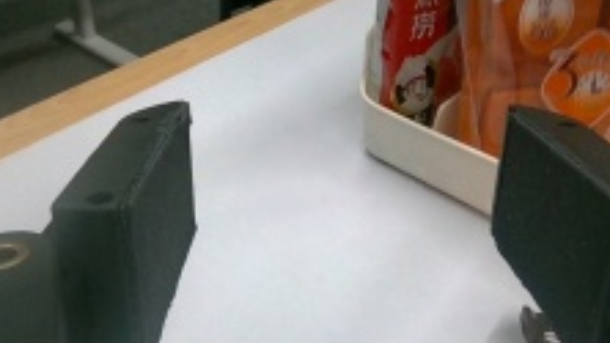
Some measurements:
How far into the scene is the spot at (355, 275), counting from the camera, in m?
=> Looks like 0.343 metres.
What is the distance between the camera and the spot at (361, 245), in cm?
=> 36.1 centimetres from the camera.
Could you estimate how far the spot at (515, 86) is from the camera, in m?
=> Estimated at 0.350 metres.
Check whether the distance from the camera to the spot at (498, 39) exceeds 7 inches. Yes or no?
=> yes
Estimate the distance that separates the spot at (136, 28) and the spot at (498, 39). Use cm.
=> Estimated: 186.8 centimetres.
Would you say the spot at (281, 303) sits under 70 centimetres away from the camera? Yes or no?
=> yes
